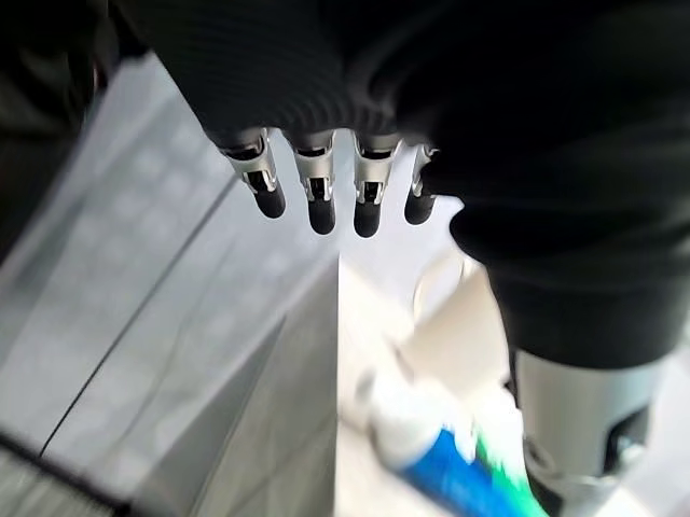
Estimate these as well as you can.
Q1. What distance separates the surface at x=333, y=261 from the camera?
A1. 23.5 inches

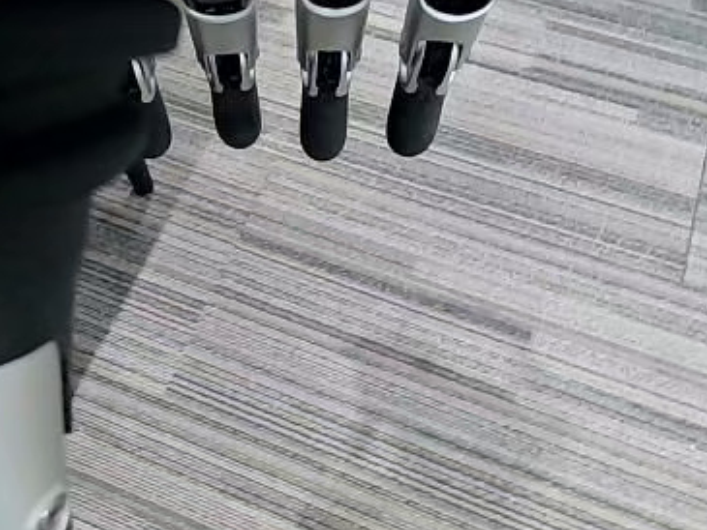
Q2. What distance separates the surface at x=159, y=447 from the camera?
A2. 22.3 inches

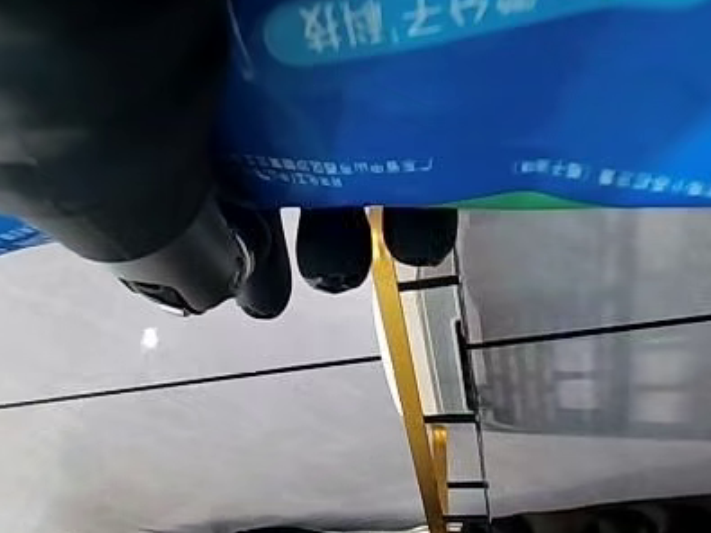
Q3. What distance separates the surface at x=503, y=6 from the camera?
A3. 2.7 inches

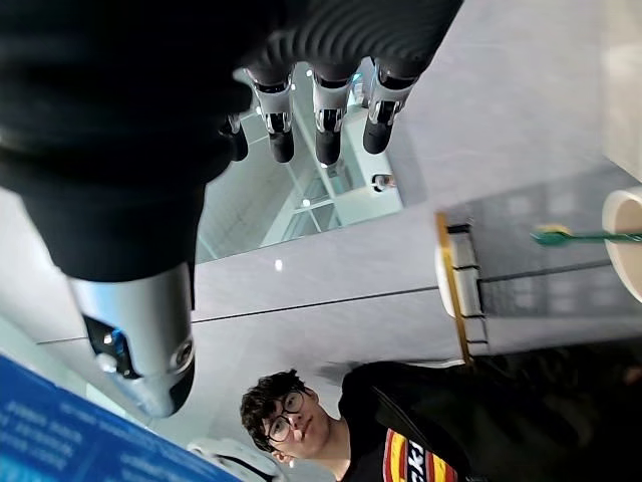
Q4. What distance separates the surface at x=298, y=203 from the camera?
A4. 24.8 inches

